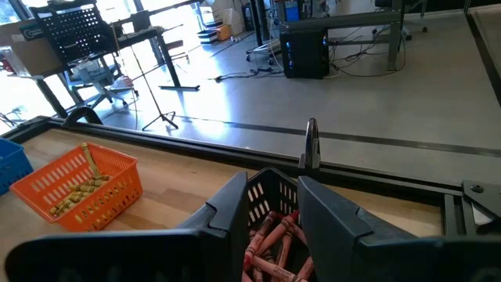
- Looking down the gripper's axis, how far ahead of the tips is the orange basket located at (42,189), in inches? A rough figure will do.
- It's 9 inches.
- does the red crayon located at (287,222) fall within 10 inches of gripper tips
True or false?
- True.
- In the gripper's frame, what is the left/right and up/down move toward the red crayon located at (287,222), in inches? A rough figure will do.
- It's 1 inch right and 4 inches down.
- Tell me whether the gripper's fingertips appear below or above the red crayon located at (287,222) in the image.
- In the image, the gripper's fingertips are above the red crayon located at (287,222).
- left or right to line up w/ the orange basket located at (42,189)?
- Left for the orange basket located at (42,189).
